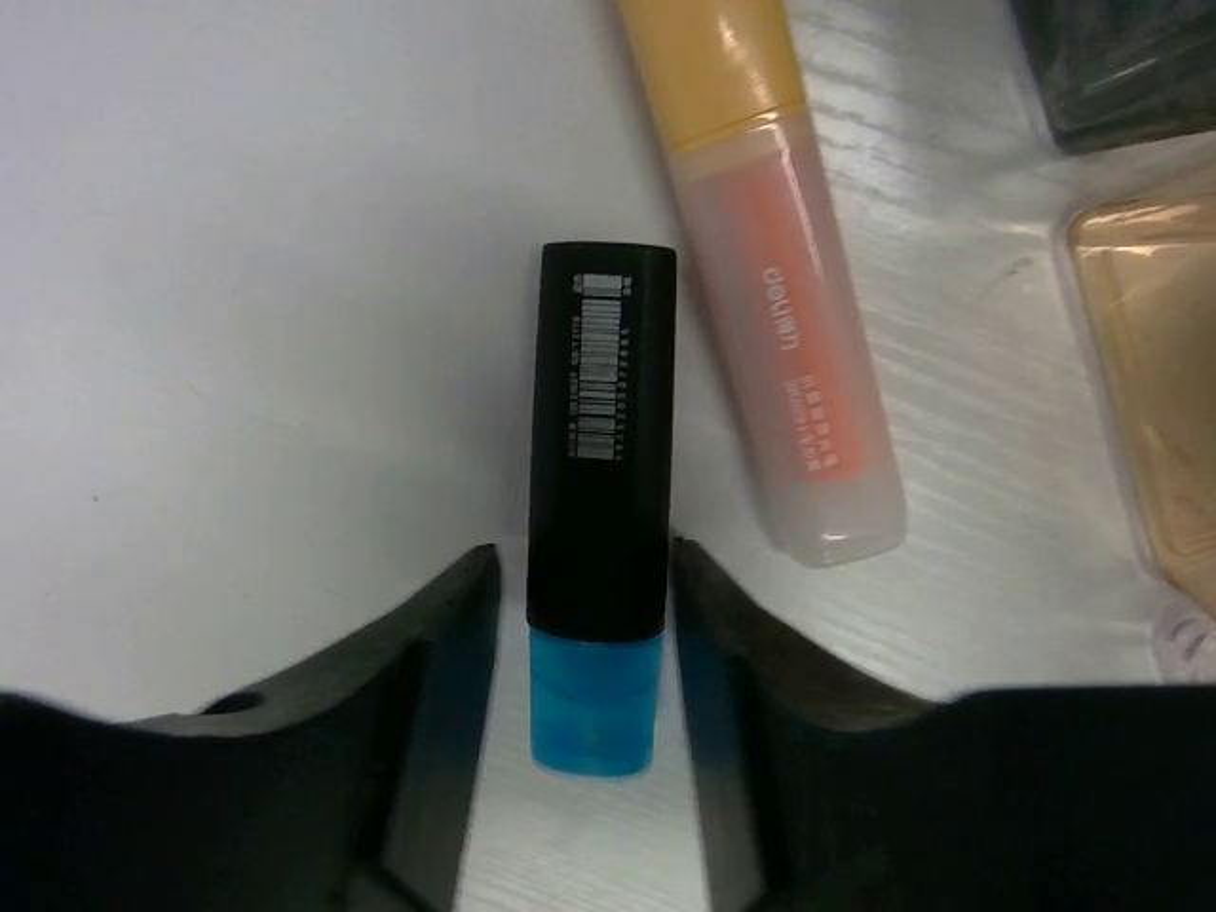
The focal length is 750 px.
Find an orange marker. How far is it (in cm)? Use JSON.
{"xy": [715, 57], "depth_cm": 11.1}
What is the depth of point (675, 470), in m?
0.148
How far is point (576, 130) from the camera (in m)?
0.132
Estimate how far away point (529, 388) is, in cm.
14.5
